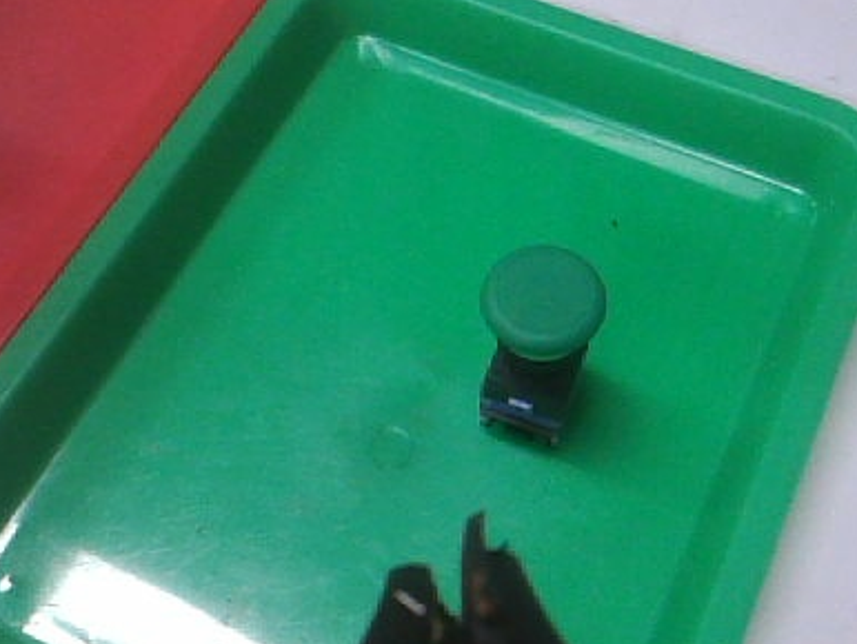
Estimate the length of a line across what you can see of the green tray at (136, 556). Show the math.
True span ≈ 26.0 cm
Edges: (44, 299), (771, 556)
Span in pixels = sqrt((771 - 44)^2 + (556 - 299)^2) = 771 px
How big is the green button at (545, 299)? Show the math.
True span ≈ 3.7 cm
Edges: (491, 327), (599, 273)
Span in pixels = sqrt((599 - 491)^2 + (327 - 273)^2) = 121 px
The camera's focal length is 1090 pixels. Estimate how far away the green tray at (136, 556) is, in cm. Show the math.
Depth = focal length * true span / span in pixels = 1090 * 26.0 / 771 = 36.8 cm
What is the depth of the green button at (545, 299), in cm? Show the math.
Depth = focal length * true span / span in pixels = 1090 * 3.7 / 121 = 33.3 cm
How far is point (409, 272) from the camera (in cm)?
42.6
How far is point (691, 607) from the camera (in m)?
0.345
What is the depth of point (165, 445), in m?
0.391
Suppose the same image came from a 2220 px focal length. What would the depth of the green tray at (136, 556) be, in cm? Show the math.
Depth = focal length * true span / span in pixels = 2220 * 26.0 / 771 = 74.9 cm
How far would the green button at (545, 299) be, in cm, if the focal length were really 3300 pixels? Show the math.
Depth = focal length * true span / span in pixels = 3300 * 3.7 / 121 = 100.9 cm
